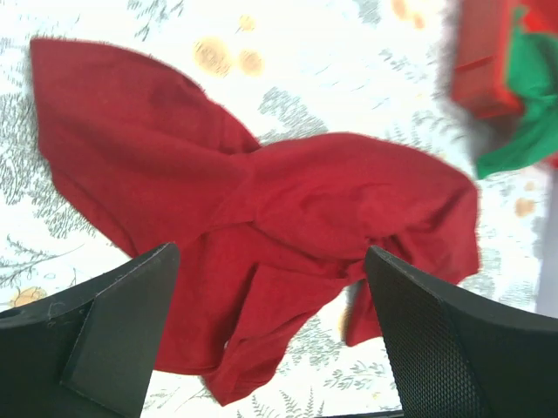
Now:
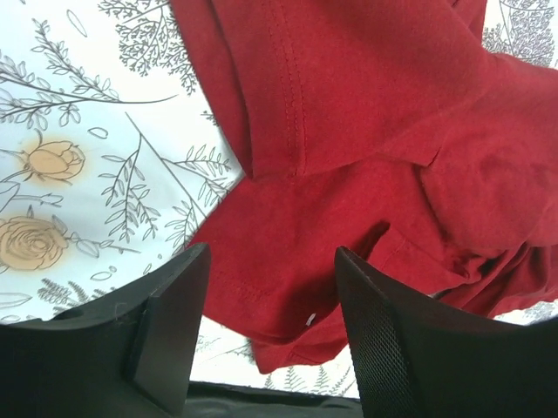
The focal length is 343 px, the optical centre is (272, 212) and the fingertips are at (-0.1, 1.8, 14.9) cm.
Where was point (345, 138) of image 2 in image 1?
[185, 226]
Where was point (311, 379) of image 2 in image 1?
[280, 405]
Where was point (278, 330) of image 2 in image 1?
[211, 362]
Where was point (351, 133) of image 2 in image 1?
[187, 222]
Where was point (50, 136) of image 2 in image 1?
[23, 287]
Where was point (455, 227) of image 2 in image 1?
[306, 248]
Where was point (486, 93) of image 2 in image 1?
[256, 171]
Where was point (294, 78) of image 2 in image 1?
[143, 209]
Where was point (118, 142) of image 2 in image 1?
[62, 277]
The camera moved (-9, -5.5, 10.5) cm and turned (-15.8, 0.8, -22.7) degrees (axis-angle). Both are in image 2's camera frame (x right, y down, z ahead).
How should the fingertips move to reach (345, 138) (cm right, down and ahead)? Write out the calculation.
Match in image 1: (185, 226)
Lens distortion: small
Corrected for the turn = (185, 226) rotated by (15.8, -0.8, 22.7) degrees = (197, 94)
Disparity in x = 197 - 345 = -148 px
Pixels from centre = 197 - 272 = -75 px
Depth = (focal length · move right - pixels from centre · move ahead) / disparity = (343 · (-9) - (-75) · 10.5) / (-148) = (-3087 - (-787.5)) / (-148) = -2299.5 / (-148) = 15.5 cm
Right of the camera = (x - centre x) · depth / focal length = (345 - 272) · 15.5 / 343 = 3.3 cm
Down from the camera = (y - centre y) · depth / focal length = (138 - 212) · 15.5 / 343 = -3.3 cm
Offset = (right, down, depth) - fingertips = (3.3, -3.3, 15.5) - (-0.1, 1.8, 14.9) = (3.4, -5.1, 0.6) cm
If I closed now, would that point be between the fingertips? no
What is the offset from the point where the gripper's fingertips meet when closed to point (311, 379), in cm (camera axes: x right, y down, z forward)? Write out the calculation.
Match in image 1: (280, 405)
Lens distortion: small
Corrected for the turn = (280, 405) rotated by (15.8, -0.8, 22.7) degrees = (225, 286)
Disparity in y = 286 - 379 = -93 px
Pixels from centre = 286 - 212 = 74 px
Depth = (focal length · move down - pixels from centre · move ahead) / disparity = (343 · (-5.5) - 74 · 10.5) / (-93) = (-1886.5 - 777) / (-93) = -2663.5 / (-93) = 28.6 cm
Right of the camera = (x - centre x) · depth / focal length = (311 - 272) · 28.6 / 343 = 3.3 cm
Down from the camera = (y - centre y) · depth / focal length = (379 - 212) · 28.6 / 343 = 13.9 cm
Offset = (right, down, depth) - fingertips = (3.3, 13.9, 28.6) - (-0.1, 1.8, 14.9) = (3.4, 12.1, 13.7) cm
If I closed now, would that point be between the fingertips? no
